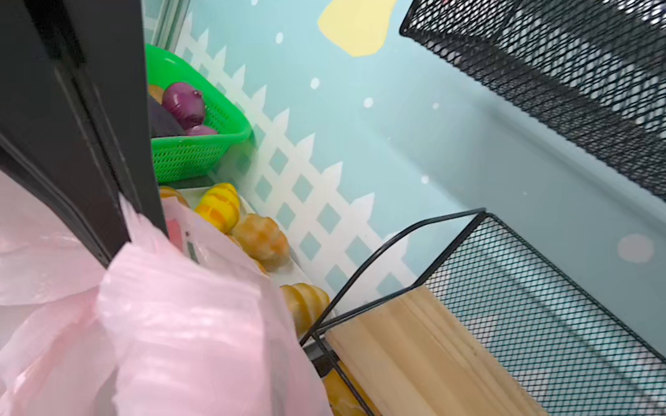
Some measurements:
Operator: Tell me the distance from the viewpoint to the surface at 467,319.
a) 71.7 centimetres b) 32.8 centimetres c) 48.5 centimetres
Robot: c
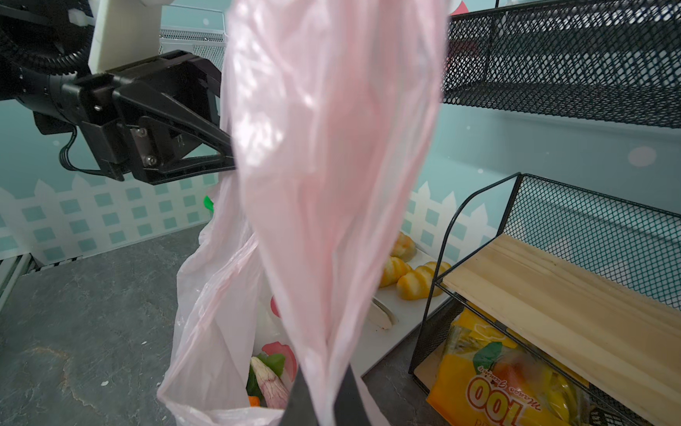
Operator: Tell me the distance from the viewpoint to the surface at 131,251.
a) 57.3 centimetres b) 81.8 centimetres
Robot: a
